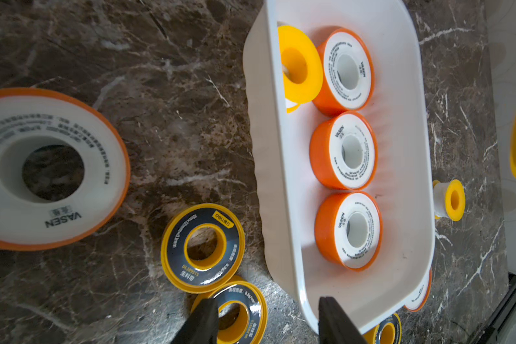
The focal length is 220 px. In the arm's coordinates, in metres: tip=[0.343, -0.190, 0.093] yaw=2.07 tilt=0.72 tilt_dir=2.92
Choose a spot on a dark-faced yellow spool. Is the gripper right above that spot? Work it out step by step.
Dark-faced yellow spool: at (239, 323)
Spot straight below the gripper: (219, 266)
Offset right in the picture ≈ 0.019 m
Offset up in the picture ≈ -0.046 m
Picture right, in the arm's axes = (cos(yaw), sin(yaw)) = (cos(2.07), sin(2.07)) = (-0.479, 0.878)
Picture up, in the arm's axes = (-sin(yaw), cos(yaw)) = (-0.878, -0.479)
Move = offset right × picture right + offset up × picture up = 0.019 × (-0.479, 0.878) + (-0.046) × (-0.878, -0.479) = (0.031, 0.039) m
Target = tip + move = (0.343, -0.190) + (0.031, 0.039) = (0.374, -0.151) m
Length of the move = √(0.031² + 0.039²) = 0.050 m
Lined up (within 0.02 m)? 0.050 ≥ 0.02, so no
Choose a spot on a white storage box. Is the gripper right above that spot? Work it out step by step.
White storage box: at (405, 92)
Spot straight below the gripper: (219, 266)
Offset right in the picture ≈ 0.165 m
Offset up in the picture ≈ 0.136 m
Picture right, in the arm's axes = (cos(yaw), sin(yaw)) = (cos(2.07), sin(2.07)) = (-0.479, 0.878)
Picture up, in the arm's axes = (-sin(yaw), cos(yaw)) = (-0.878, -0.479)
Move = offset right × picture right + offset up × picture up = 0.165 × (-0.479, 0.878) + 0.136 × (-0.878, -0.479) = (-0.198, 0.080) m
Target = tip + move = (0.343, -0.190) + (-0.198, 0.080) = (0.145, -0.110) m
Length of the move = √((-0.198)² + 0.080²) = 0.214 m
Lined up (within 0.02 m)? 0.214 ≥ 0.02, so no
